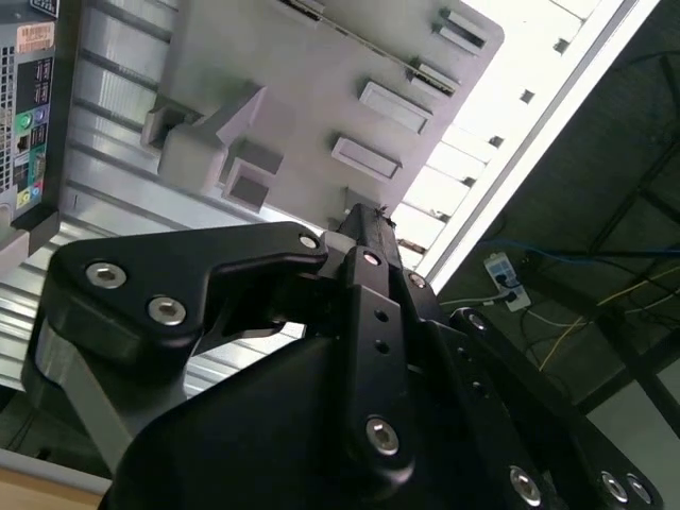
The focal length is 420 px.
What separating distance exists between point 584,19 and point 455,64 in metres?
0.094

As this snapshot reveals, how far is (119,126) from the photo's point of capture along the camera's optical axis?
349mm

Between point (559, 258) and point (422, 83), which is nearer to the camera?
point (422, 83)

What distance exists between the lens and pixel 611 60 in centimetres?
30.6

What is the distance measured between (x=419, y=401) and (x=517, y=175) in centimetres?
31.9

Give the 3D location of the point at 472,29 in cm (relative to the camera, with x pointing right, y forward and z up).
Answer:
(8.8, 27.5, 14.8)

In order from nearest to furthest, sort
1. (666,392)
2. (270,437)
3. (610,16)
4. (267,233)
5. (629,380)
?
1. (270,437)
2. (267,233)
3. (610,16)
4. (666,392)
5. (629,380)

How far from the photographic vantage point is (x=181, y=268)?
3.24 inches

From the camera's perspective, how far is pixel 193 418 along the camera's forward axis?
0.198ft

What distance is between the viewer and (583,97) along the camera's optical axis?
32.1cm

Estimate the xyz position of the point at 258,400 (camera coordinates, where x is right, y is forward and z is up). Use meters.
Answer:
(-0.013, 0.069, -0.024)

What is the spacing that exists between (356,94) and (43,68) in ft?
0.746

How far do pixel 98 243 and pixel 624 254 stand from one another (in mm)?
1287

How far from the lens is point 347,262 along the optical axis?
0.384 ft

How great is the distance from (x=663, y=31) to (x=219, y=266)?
1332 millimetres

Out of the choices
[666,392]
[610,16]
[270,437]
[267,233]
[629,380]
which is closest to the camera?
[270,437]

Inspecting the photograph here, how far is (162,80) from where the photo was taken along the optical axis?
32.3 centimetres

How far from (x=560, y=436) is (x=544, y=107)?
0.306 meters

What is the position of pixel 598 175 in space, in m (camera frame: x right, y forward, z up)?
(0.743, 1.189, 0.219)

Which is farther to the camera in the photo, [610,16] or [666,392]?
[666,392]

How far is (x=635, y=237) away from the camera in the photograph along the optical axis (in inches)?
49.89

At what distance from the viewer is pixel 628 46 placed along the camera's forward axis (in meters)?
1.021

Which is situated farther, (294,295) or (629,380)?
(629,380)
